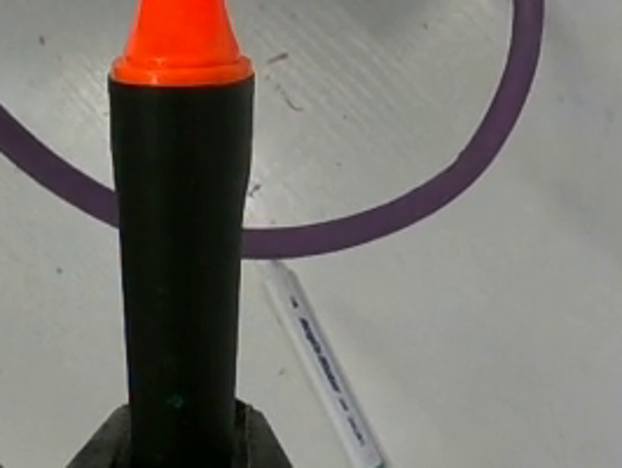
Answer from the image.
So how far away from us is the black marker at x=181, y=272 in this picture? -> From the lens, the black marker at x=181, y=272 is about 4.3 inches away.
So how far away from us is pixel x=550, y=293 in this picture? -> From the lens, pixel x=550, y=293 is about 13.7 inches away.
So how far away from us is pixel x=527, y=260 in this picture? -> From the lens, pixel x=527, y=260 is about 13.8 inches away.
